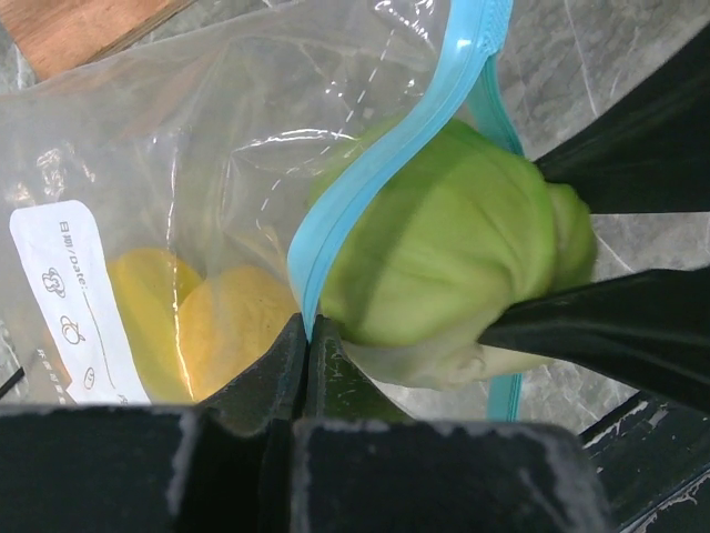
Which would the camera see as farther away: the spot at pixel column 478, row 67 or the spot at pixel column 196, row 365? spot at pixel column 196, row 365
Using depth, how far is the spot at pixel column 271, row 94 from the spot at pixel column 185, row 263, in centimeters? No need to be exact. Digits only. 12
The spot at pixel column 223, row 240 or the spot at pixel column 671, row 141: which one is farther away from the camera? spot at pixel column 223, row 240
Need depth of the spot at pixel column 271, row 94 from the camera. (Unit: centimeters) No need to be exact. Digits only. 30
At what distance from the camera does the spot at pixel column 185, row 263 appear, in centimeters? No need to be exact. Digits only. 30
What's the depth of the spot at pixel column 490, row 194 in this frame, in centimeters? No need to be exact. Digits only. 13
